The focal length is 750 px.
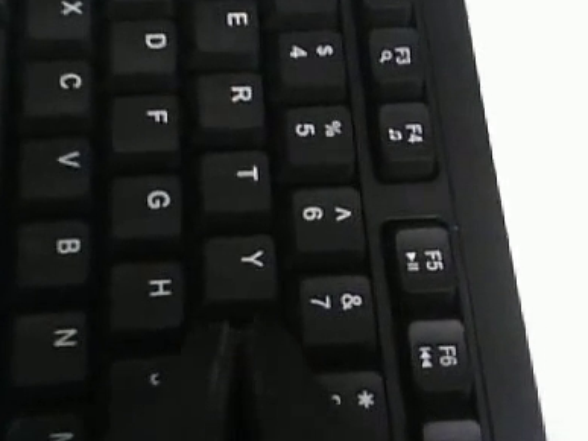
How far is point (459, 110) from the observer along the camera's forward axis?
0.559 feet

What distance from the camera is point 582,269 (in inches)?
7.23

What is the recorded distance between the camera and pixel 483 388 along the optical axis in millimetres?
150

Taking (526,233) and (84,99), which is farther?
(526,233)

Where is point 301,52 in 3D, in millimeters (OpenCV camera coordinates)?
(2, -38, 168)

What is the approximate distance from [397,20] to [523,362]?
80mm

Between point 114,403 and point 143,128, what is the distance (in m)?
0.058

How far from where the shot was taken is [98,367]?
0.473 ft

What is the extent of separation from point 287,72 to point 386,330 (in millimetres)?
60

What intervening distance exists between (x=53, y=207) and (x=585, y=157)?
129 mm

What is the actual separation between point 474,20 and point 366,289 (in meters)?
0.089

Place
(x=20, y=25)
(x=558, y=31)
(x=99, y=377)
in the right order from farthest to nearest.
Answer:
(x=558, y=31)
(x=20, y=25)
(x=99, y=377)

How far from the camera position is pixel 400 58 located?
0.170 metres

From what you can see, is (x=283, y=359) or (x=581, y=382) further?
(x=581, y=382)

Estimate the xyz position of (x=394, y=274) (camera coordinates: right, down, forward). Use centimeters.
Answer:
(2.0, 1.1, 15.4)

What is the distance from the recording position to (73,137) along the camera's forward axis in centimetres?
15.9

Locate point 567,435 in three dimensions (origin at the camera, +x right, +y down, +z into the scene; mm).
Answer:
(59, 46, 170)

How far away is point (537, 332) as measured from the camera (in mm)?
176

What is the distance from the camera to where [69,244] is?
150 mm

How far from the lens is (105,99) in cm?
16.2

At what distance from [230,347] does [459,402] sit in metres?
0.062

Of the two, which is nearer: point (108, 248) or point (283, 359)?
point (283, 359)

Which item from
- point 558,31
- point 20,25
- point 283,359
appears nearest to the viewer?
point 283,359
